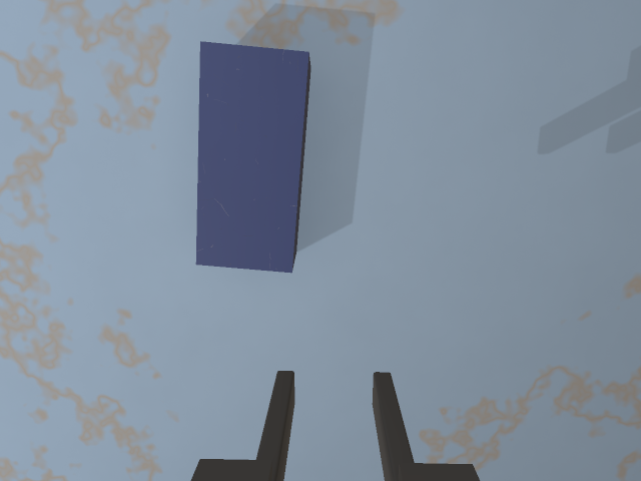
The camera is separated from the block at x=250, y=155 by 212 mm.
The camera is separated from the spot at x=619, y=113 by 249 mm.
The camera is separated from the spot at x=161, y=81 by 245 mm.
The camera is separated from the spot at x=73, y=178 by 258 mm.
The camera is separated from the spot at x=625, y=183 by 259 mm.
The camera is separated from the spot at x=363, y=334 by 283 mm.
